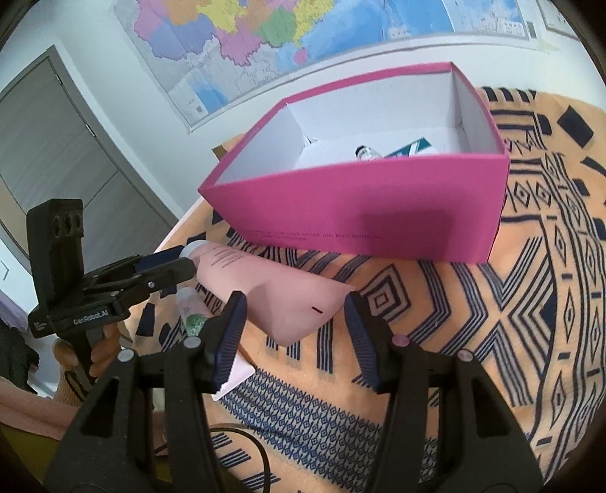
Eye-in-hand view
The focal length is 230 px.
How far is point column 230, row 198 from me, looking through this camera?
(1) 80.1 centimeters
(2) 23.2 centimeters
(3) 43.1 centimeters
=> 2
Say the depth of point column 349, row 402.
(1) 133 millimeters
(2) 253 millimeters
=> 1
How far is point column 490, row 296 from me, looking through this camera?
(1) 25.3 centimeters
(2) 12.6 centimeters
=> 2
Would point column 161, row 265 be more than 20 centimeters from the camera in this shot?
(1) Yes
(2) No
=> 2
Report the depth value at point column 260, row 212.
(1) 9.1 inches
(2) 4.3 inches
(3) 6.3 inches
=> 1
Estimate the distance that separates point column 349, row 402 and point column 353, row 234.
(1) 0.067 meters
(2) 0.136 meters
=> 2
